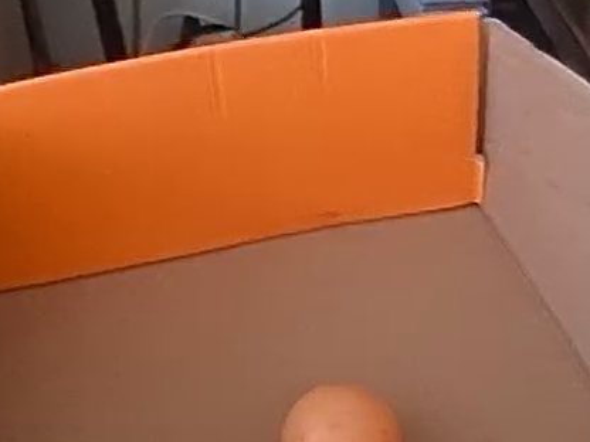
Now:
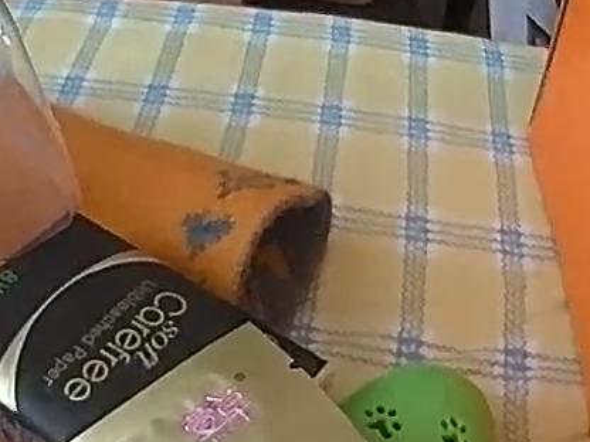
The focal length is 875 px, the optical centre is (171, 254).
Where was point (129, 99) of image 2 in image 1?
out of view
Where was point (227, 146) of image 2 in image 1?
out of view
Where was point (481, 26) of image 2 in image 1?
hidden
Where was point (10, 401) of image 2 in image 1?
out of view
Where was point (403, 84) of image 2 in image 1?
out of view
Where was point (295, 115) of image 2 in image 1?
out of view
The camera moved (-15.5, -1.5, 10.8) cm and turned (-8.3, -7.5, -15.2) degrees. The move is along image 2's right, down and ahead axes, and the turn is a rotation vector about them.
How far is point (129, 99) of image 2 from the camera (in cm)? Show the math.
Match in image 1: out of view, so can't triangulate
Estimated depth ≈ 28.9 cm
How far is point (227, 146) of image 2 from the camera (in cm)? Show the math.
Match in image 1: out of view, so can't triangulate
Estimated depth ≈ 27.2 cm
